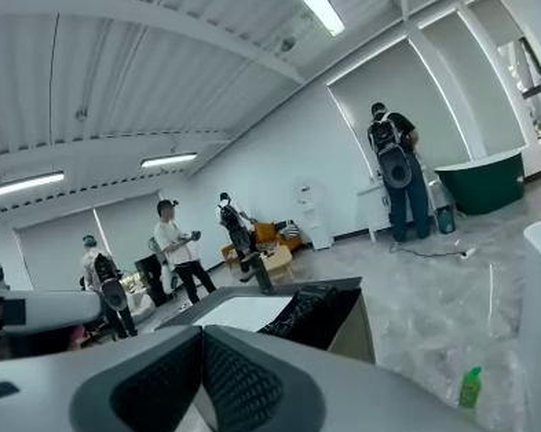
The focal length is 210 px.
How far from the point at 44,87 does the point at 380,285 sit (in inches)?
147.05

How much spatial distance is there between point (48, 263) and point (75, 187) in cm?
167.6

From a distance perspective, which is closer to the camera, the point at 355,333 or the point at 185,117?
the point at 355,333

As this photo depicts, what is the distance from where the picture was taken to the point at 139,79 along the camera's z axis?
172.5 cm

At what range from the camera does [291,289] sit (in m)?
0.864

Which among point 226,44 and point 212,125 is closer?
point 226,44

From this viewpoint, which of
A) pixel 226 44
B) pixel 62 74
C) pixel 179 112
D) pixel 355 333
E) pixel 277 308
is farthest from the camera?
pixel 179 112

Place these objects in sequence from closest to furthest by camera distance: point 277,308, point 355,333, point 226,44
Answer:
point 355,333 → point 277,308 → point 226,44

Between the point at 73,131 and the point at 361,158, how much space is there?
4.246 meters

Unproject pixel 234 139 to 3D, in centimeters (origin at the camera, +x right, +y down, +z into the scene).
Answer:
(-72.4, -168.4, 438.6)

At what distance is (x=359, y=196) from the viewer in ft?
10.430

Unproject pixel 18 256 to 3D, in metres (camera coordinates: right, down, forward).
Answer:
(-4.506, 0.739, 1.936)

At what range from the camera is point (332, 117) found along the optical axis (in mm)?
3477

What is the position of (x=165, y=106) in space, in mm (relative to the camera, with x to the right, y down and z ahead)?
(-1374, -1582, 2466)

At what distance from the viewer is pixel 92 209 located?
3.432 meters

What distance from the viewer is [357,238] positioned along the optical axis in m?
3.656

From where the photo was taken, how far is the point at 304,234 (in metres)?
4.280

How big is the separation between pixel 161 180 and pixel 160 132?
85.50 inches

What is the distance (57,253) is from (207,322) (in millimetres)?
4258

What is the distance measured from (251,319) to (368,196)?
2849mm

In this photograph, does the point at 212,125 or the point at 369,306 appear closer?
the point at 369,306

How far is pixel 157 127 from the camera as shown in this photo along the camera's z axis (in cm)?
281.6

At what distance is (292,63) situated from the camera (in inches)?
117.59
